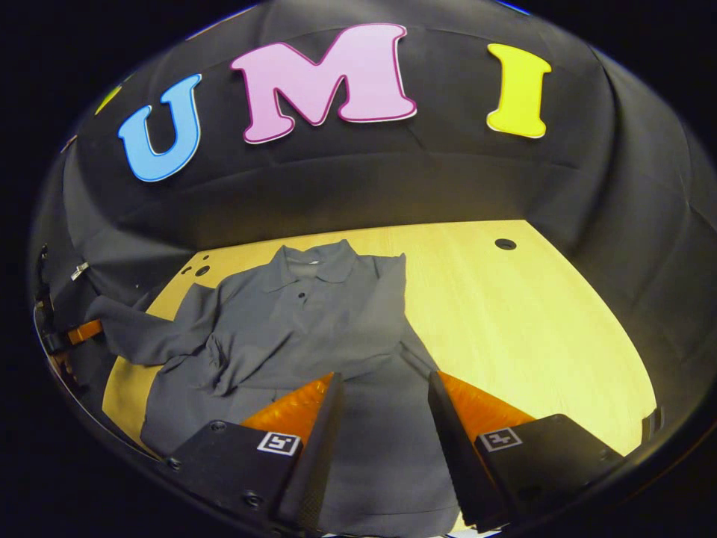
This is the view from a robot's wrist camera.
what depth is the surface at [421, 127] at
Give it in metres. 0.396 metres
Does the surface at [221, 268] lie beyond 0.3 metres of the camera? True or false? True
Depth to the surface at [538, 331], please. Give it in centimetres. 28.5 centimetres
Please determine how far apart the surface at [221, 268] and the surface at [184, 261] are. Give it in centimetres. 24.5 centimetres
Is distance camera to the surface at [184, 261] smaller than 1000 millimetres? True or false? True
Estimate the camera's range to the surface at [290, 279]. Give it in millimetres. 500 millimetres
